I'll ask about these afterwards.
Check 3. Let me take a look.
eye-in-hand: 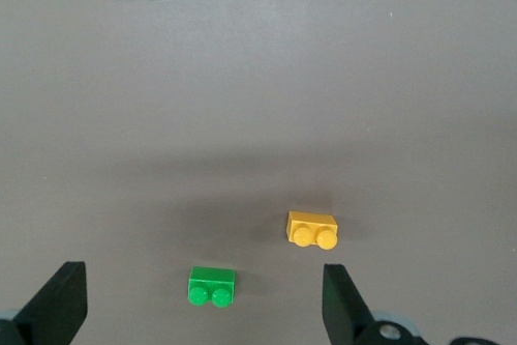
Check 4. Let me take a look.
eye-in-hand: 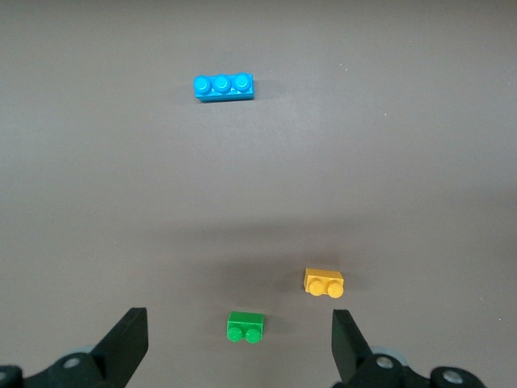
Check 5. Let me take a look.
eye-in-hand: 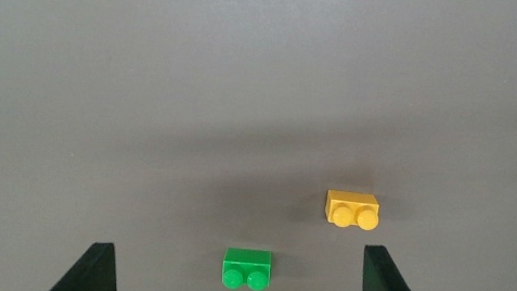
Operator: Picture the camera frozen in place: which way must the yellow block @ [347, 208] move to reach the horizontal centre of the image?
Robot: Left
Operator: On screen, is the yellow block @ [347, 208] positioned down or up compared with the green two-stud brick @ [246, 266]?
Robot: Up
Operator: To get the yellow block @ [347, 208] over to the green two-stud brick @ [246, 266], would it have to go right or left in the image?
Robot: Left
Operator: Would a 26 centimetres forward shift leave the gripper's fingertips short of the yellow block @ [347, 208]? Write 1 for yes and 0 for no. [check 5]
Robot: 1
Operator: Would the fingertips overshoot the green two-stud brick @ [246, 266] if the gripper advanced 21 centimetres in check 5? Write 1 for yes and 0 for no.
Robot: 0
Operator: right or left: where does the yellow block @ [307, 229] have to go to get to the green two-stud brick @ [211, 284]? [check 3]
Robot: Left
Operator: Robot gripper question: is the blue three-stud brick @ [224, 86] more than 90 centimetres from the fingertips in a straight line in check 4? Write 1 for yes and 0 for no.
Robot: 0
